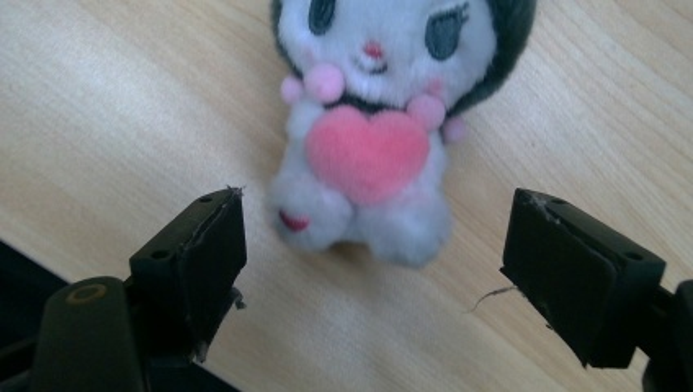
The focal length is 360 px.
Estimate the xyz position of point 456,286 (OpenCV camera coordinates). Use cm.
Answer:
(4.7, 3.9, 15.2)

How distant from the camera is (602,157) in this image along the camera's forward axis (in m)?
0.14

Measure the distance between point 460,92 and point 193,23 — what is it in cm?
9.6

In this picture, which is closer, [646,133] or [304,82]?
[304,82]

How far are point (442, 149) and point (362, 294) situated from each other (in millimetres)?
76

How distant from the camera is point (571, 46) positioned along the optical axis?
5.26 inches

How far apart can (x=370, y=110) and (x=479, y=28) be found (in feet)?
0.10

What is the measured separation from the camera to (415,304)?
0.15 metres

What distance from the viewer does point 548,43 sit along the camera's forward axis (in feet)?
0.44

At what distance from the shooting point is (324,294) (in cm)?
14.9

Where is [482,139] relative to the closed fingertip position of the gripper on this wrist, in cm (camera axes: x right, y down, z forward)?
(4.5, -2.9, 2.7)

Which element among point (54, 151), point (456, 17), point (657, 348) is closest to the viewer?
point (657, 348)

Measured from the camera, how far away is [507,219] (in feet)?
0.48

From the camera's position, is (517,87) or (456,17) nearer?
(456,17)

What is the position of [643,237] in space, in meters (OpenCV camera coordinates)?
(0.128, 0.018, 0.152)

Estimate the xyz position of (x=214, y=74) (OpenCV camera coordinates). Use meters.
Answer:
(-0.048, -0.044, 0.129)

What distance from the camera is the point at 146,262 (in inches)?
2.49

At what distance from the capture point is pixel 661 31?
0.13 meters

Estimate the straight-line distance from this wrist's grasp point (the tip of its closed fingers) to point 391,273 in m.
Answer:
0.05

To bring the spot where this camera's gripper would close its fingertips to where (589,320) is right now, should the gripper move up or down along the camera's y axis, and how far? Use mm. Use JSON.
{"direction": "down", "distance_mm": 18}

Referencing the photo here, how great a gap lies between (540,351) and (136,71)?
20.4cm

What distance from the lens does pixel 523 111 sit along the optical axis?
0.14m

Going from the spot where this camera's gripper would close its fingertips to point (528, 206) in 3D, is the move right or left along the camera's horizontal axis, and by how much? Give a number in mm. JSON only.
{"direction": "right", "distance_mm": 36}

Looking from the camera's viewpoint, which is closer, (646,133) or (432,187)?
(432,187)

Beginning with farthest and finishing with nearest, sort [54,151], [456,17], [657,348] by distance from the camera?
[54,151], [456,17], [657,348]

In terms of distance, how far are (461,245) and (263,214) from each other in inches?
3.23

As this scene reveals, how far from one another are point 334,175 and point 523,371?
141 mm
